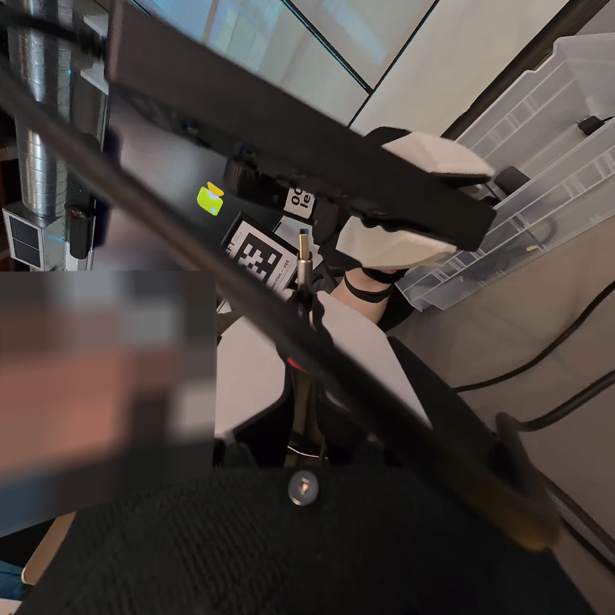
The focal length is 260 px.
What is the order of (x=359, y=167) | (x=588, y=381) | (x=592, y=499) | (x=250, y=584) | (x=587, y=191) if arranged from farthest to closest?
1. (x=587, y=191)
2. (x=588, y=381)
3. (x=592, y=499)
4. (x=359, y=167)
5. (x=250, y=584)

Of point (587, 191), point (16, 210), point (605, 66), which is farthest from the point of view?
point (16, 210)

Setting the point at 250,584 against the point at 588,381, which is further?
the point at 588,381

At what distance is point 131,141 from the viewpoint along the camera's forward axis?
132.8 cm

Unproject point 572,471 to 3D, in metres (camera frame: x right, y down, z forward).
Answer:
(0.203, 0.125, 0.197)

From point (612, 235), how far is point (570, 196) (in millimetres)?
58

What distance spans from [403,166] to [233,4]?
10.010 feet

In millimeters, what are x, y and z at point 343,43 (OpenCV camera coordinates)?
(286, -2115, 2067)

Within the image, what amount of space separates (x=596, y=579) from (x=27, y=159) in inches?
139.74

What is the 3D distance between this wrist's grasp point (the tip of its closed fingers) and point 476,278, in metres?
0.291

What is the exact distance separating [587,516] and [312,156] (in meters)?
0.292

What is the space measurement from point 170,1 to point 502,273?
3.230 metres

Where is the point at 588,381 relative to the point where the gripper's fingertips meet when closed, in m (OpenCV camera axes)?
(0.236, 0.068, 0.070)

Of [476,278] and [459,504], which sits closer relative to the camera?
[459,504]

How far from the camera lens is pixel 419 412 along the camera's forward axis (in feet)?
0.226

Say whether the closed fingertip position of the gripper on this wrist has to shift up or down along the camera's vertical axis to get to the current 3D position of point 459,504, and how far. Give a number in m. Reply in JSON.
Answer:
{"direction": "down", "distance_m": 0.044}

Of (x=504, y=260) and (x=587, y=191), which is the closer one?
(x=587, y=191)

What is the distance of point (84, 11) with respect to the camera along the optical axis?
6.205ft

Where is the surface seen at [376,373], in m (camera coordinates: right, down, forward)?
(0.022, 0.021, 0.080)

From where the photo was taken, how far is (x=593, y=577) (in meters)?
0.166

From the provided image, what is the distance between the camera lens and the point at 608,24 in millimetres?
398

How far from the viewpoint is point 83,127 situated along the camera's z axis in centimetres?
250.3

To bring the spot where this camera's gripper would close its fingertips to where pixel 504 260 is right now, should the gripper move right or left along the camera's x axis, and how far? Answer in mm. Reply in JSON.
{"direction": "right", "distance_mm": 238}

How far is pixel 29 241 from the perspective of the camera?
105.86 inches

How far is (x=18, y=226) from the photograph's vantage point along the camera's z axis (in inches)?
101.52

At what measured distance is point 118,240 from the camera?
1.753 meters

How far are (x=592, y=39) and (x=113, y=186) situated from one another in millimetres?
476
